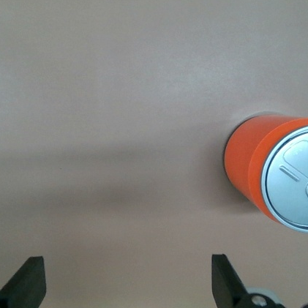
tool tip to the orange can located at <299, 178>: 14 inches
